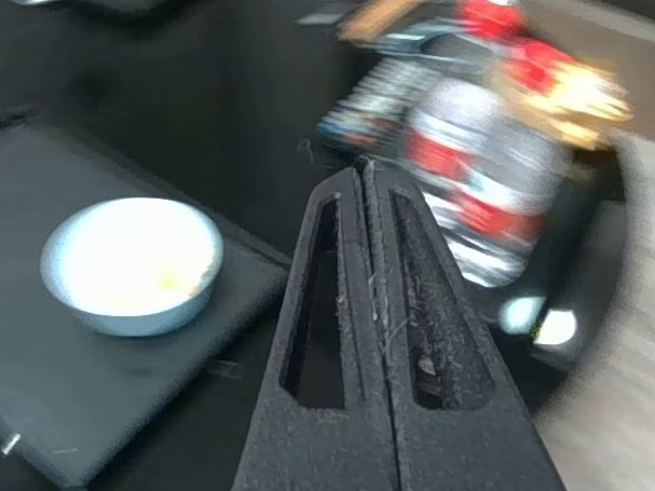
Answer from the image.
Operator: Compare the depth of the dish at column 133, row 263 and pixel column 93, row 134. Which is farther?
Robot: Pixel column 93, row 134
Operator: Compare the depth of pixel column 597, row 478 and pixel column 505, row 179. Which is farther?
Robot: Pixel column 597, row 478
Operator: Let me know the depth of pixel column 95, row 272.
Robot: 56 cm
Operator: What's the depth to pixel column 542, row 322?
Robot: 58 cm
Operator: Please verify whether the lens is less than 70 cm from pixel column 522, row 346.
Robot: Yes
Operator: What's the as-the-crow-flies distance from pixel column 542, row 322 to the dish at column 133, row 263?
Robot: 34 cm
